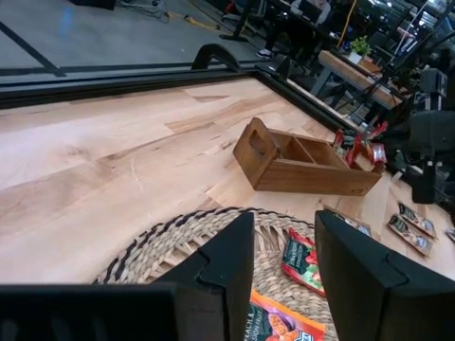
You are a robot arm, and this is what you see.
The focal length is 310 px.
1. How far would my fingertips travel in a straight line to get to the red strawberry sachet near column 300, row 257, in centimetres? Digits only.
21.7
